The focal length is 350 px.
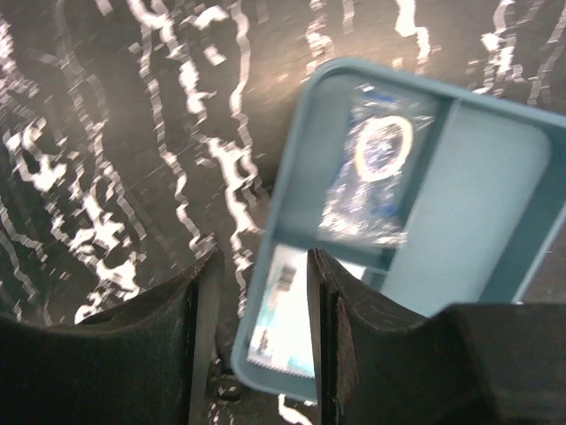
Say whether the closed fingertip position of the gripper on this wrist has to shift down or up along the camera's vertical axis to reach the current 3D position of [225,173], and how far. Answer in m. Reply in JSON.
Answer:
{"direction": "up", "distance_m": 0.043}

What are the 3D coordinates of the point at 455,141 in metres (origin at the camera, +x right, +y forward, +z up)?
(0.102, 0.204, 0.044)

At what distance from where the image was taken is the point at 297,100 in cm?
20.6

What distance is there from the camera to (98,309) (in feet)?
0.86

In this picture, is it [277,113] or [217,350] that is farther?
[217,350]

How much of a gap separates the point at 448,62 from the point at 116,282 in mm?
260

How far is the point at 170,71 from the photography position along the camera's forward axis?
0.676 feet

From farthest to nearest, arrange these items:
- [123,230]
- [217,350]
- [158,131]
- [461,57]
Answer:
1. [217,350]
2. [123,230]
3. [158,131]
4. [461,57]

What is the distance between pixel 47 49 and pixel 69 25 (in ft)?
0.07

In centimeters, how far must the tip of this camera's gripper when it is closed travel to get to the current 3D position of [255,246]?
8.8

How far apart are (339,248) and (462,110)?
10.9 cm

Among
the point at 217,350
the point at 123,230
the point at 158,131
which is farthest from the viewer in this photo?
the point at 217,350

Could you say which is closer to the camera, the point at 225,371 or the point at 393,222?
the point at 393,222

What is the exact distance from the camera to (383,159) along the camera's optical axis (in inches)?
8.29

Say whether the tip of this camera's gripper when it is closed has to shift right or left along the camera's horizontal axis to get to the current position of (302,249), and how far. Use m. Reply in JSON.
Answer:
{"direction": "right", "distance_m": 0.019}

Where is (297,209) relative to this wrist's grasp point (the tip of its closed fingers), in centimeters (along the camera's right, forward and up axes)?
(1.7, 7.5, 2.1)

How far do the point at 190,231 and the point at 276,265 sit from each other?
2.46 inches

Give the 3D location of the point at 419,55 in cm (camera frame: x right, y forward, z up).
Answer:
(7.6, 19.3, 9.0)

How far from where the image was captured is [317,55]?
19.8 centimetres

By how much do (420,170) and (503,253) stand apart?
8.4cm

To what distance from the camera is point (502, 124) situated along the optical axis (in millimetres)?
199

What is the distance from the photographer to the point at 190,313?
0.10 m

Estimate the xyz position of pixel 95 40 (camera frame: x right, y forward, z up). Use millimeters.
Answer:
(-112, 204, 104)

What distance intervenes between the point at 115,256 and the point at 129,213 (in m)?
0.04

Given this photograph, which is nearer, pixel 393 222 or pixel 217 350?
pixel 393 222

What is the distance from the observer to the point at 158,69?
20.6cm

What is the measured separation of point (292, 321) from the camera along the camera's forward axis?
9.57 inches
